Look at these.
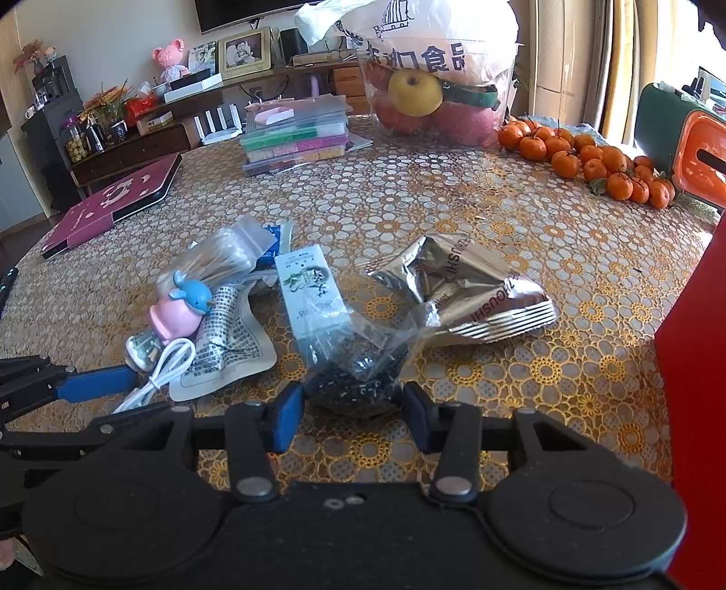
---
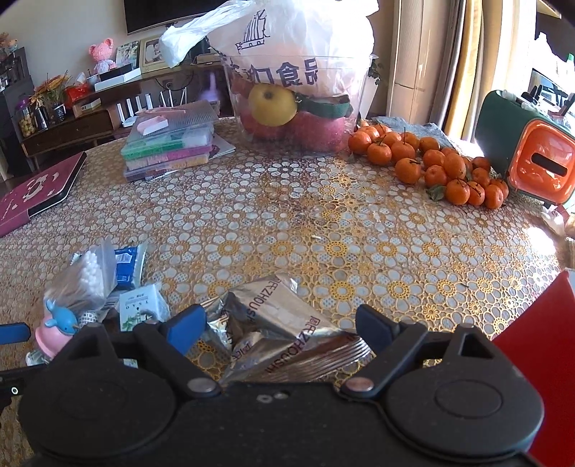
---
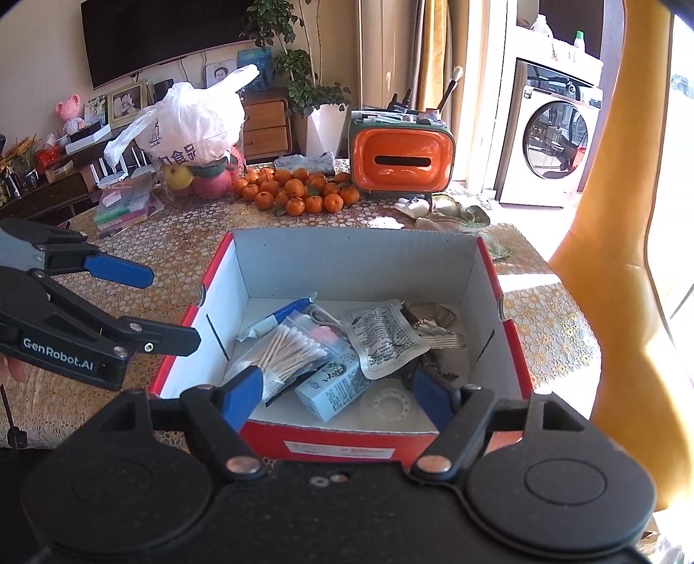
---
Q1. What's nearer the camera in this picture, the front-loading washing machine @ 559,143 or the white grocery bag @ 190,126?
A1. The white grocery bag

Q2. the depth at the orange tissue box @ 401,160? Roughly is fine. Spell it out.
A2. Five hundred thirty-two millimetres

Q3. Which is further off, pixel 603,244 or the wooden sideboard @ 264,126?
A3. The wooden sideboard @ 264,126

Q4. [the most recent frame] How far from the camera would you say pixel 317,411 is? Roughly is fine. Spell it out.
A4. Two hundred seventy-seven millimetres

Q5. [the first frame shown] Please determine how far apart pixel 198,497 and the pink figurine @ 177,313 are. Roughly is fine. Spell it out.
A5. One hundred sixty-one millimetres

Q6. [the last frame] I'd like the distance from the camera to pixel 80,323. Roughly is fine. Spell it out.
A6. One hundred eight millimetres

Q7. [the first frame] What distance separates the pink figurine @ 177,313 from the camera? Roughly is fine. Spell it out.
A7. One hundred eighty-five millimetres

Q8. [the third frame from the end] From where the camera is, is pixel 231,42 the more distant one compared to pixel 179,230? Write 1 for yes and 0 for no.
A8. 1

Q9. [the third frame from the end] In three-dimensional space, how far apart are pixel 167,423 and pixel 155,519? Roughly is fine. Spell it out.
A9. Forty-one millimetres

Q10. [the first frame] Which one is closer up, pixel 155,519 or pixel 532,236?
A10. Pixel 155,519

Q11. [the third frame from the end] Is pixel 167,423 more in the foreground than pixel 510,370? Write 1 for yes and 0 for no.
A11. 1

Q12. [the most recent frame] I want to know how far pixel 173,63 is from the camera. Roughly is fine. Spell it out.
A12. One thousand four hundred two millimetres

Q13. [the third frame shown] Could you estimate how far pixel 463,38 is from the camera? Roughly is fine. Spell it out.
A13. One thousand six millimetres

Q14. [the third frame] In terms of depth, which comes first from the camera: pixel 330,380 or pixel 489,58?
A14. Pixel 330,380

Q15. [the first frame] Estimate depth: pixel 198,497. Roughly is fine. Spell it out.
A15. Forty-nine millimetres

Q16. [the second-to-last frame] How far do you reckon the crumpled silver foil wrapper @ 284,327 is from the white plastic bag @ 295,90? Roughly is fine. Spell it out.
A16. Two hundred eighty-three millimetres

